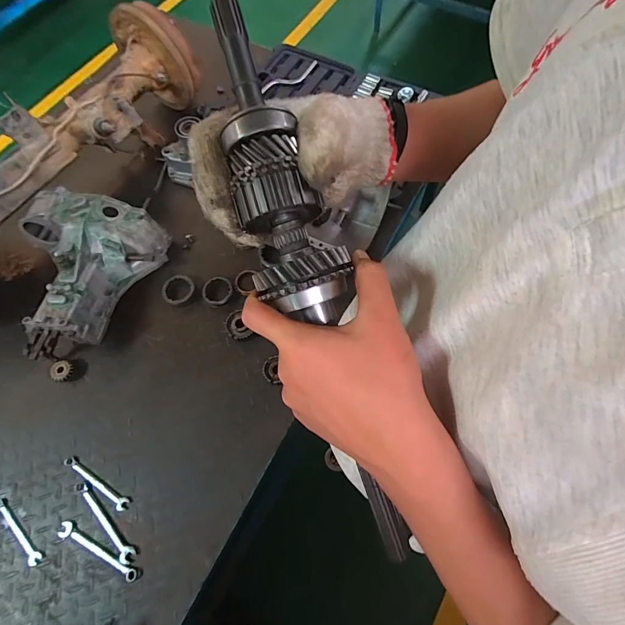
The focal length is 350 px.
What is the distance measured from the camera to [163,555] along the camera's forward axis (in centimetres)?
62.0

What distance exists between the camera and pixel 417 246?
265mm

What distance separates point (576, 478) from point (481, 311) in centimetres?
9.2

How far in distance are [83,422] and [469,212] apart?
0.793m

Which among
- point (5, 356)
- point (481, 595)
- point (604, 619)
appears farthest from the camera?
point (5, 356)

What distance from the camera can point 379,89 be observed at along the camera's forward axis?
97.9 cm

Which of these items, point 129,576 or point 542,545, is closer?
point 542,545

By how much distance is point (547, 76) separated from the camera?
194 millimetres

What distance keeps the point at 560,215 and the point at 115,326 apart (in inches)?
33.20

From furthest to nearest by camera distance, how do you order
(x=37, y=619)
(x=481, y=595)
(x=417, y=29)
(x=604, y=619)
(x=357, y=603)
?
(x=417, y=29) → (x=357, y=603) → (x=37, y=619) → (x=481, y=595) → (x=604, y=619)

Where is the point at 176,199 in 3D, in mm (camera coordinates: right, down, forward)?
(-342, -283, 914)

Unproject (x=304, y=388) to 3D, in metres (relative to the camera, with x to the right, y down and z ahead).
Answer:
(-0.005, 0.047, 0.215)

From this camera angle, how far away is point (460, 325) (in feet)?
0.699

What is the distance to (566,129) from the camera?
176 mm

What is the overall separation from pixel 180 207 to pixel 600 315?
36.16 inches

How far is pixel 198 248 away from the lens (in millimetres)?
874

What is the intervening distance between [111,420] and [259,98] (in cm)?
69.4

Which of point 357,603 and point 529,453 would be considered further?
point 357,603

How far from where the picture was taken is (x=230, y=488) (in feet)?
2.128

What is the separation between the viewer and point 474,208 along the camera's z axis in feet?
0.730

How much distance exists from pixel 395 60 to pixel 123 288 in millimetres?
2080

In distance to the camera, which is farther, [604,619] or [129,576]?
[129,576]

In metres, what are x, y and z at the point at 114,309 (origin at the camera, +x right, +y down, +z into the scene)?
(-0.428, -0.005, 0.781)
